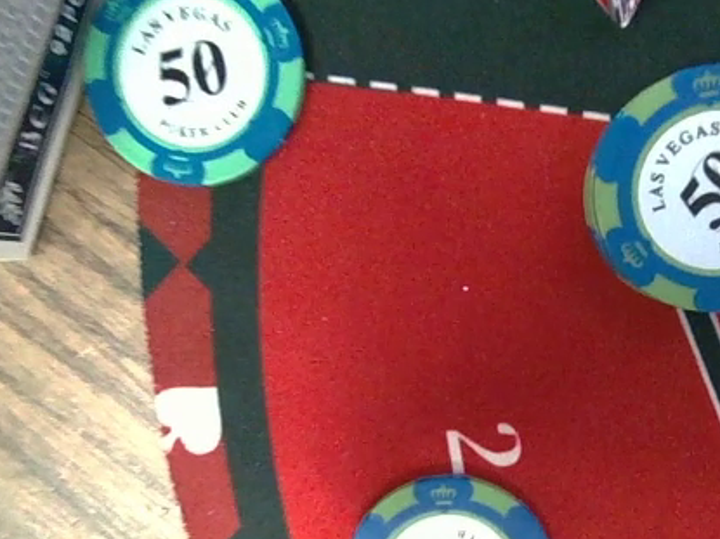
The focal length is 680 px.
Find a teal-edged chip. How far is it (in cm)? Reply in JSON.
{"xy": [195, 64], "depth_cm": 12.0}
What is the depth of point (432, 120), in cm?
12.1
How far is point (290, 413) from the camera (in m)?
0.13
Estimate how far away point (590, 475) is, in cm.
12.8
